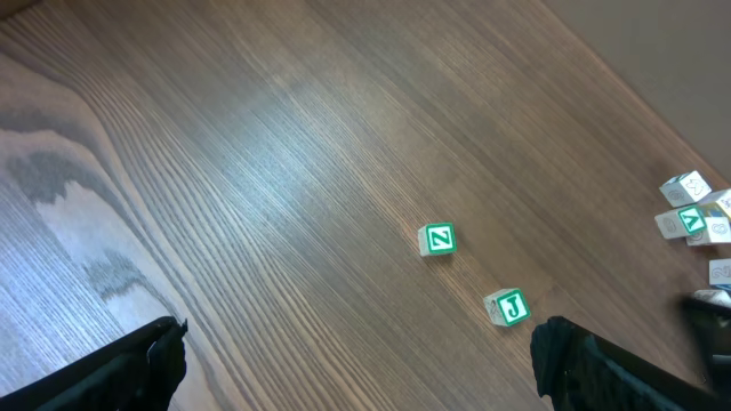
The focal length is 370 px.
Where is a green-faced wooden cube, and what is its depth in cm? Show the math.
Pixel: (506, 304)
Edge pixels: (488, 315), (524, 299)
Size in pixels = sqrt((524 - 488)^2 + (315 - 299)^2) = 39 px
Physical size: about 4.0 cm
Distance = focal length * physical size / size in pixels = 370 * 4.0 / 39 = 37.9 cm
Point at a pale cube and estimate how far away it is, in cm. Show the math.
Pixel: (687, 187)
Edge pixels: (676, 176), (695, 202)
Size in pixels = sqrt((695 - 676)^2 + (202 - 176)^2) = 32 px
Physical size: about 3.6 cm
Distance = focal length * physical size / size in pixels = 370 * 3.6 / 32 = 41.6 cm
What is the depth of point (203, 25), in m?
0.446
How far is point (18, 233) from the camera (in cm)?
36.4
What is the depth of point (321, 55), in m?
0.456
